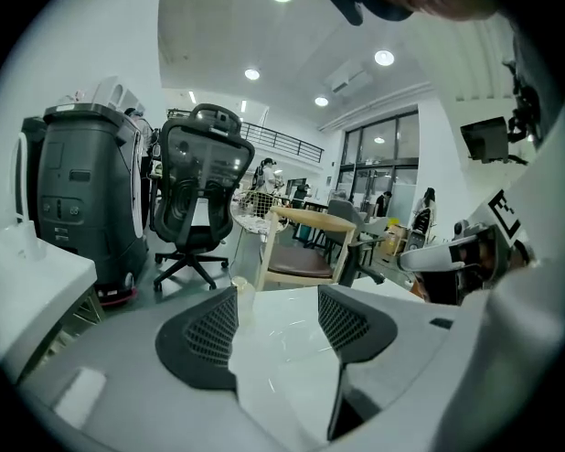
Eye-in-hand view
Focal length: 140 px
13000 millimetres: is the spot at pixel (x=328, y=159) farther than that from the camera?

Nope.

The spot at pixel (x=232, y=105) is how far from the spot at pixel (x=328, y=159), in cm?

About 494.7 centimetres, straight-line.

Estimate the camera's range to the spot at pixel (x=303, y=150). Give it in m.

That's 5.940 metres.

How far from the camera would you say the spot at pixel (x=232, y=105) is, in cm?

Roughly 445.1 centimetres from the viewpoint.

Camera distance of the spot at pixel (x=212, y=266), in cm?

It's 117.7 centimetres away.

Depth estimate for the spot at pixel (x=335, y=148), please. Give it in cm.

Somewhere near 561.0 centimetres.

